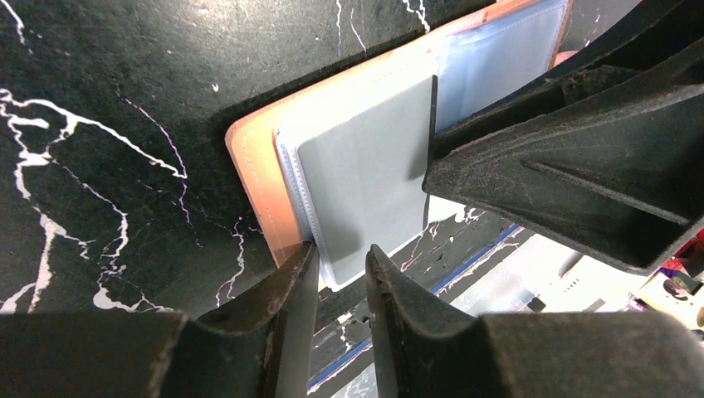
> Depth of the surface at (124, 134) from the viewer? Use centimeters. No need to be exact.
8 cm.
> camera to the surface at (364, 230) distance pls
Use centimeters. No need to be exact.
15 cm.
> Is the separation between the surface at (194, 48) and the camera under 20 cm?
Yes.
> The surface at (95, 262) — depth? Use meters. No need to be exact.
0.10 m.
